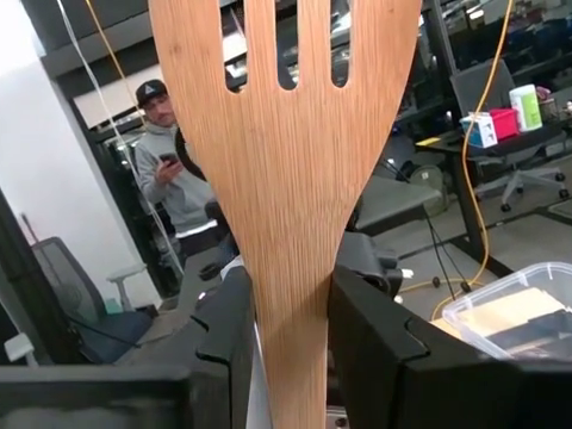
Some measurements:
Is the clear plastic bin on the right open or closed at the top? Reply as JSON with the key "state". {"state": "open"}
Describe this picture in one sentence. A gripper with black fingers holds a slotted wooden utensil upright in a workshop-like room, with a person standing in the background.
please estimate depth for the surface at (153, 261)
(in feet) 11.9
How far is the wooden forked turner at (285, 155) from where the picture was taken in feet? 0.3
I want to know how far the surface at (153, 261) is from the wooden forked turner at (285, 155). (in feet) 12.4
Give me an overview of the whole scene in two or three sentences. The view is from a gripper whose dark fingers hold a wooden utensil with slots in its head. Behind it is a tilted view of an indoor workspace with office chairs, hanging cables and a clear plastic bin on the right. A person in a cap and a grey sweatshirt stands on the left, looking toward the camera and holding a phone.
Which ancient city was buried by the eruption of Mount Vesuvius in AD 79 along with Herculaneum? Pompeii was buried by that eruption.
